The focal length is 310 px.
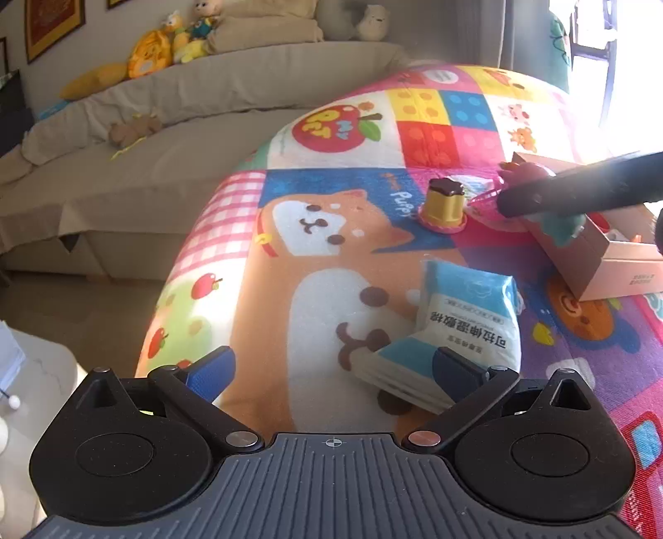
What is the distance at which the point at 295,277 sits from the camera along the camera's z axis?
0.255 meters

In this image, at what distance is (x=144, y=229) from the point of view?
780 millimetres

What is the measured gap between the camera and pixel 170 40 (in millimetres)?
1027

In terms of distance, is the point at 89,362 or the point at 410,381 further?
the point at 89,362

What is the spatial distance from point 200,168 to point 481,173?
637mm

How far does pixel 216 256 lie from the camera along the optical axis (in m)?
0.282

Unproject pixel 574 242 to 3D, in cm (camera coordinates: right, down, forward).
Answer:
(22.6, -2.9, 22.4)

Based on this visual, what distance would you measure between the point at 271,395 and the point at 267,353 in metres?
0.032

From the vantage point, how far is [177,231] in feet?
2.536

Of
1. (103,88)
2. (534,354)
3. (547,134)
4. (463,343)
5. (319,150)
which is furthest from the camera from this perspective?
(103,88)

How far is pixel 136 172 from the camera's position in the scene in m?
0.733

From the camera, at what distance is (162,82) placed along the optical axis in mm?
1030

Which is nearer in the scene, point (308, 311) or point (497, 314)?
point (497, 314)

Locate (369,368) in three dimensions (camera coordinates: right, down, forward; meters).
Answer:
(0.022, 0.057, 0.181)

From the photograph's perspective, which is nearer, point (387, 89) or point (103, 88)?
point (387, 89)

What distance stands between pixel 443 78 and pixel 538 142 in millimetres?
228

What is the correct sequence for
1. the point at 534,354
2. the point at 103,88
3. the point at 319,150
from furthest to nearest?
the point at 103,88, the point at 319,150, the point at 534,354

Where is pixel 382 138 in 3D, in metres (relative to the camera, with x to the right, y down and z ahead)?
(0.077, -0.207, 0.441)

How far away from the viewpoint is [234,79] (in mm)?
1032

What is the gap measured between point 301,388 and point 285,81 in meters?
1.191

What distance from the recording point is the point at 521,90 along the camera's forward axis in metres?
0.490

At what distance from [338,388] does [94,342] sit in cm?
104.0

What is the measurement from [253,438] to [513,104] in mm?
679
